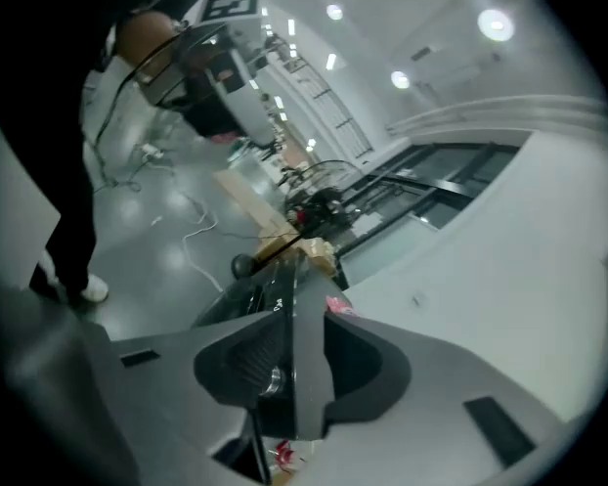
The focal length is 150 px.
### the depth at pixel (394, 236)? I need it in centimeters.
roughly 173 cm

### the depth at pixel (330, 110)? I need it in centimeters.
roughly 398 cm

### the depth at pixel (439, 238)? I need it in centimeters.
roughly 91 cm

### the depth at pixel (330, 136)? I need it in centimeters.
roughly 445 cm

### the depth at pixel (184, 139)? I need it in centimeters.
roughly 146 cm

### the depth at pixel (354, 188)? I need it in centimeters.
roughly 389 cm

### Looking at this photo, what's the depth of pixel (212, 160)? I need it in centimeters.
roughly 191 cm

